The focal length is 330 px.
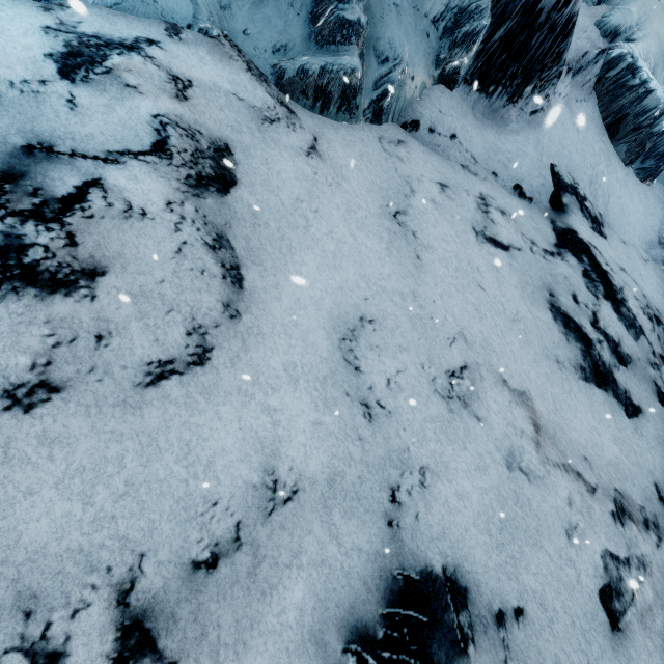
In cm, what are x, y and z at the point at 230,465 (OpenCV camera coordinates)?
(-87, 115, 286)

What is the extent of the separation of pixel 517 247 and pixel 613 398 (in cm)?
348

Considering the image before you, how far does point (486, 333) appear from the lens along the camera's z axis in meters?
5.38

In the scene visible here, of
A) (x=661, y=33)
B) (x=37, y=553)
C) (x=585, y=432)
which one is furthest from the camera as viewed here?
(x=661, y=33)

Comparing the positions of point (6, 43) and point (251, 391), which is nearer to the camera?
point (251, 391)

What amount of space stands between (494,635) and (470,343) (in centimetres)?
333

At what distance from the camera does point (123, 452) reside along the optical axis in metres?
2.50

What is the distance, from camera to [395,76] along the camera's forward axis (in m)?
6.36

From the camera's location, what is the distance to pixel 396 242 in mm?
5359

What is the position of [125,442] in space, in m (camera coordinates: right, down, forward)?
(-1.58, 0.84, 2.53)

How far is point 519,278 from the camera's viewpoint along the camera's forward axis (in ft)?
21.6

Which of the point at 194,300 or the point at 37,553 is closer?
the point at 37,553

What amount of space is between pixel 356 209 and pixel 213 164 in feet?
7.27

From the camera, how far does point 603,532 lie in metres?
4.43

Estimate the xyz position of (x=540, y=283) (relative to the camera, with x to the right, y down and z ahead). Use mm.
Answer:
(4261, -988, 6801)

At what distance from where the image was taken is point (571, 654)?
3389 millimetres

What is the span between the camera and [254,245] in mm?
3936

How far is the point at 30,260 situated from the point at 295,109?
182 inches

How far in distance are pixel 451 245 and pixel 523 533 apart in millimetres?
4471

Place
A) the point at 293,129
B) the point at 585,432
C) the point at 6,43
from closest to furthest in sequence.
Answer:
the point at 6,43 → the point at 293,129 → the point at 585,432

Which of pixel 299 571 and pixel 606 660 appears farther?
pixel 606 660

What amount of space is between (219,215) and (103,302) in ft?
5.31

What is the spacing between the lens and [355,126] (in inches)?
251
